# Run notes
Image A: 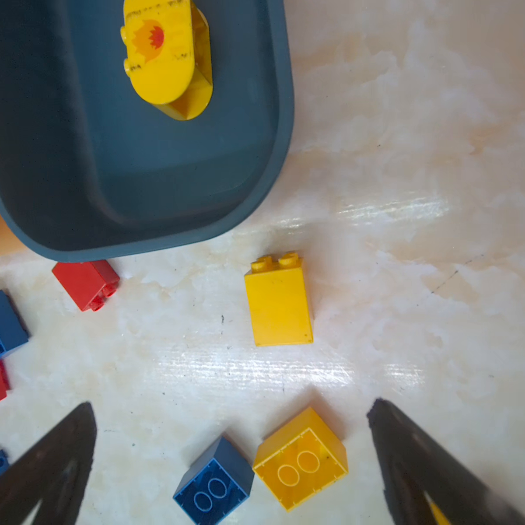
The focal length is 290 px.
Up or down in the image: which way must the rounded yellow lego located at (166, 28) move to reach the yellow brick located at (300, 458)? down
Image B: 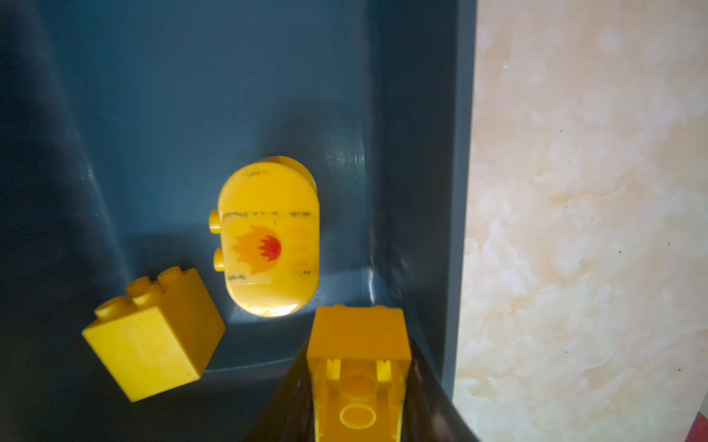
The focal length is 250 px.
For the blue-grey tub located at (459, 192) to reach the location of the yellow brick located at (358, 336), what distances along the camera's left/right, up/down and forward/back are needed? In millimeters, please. left 30 / down 44 / forward 7
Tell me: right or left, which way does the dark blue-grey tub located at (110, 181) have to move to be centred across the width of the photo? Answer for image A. right
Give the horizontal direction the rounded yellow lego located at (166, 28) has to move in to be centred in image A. right
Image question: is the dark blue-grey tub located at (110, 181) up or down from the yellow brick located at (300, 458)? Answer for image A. up
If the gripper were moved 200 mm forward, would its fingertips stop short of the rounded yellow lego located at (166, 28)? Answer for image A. No
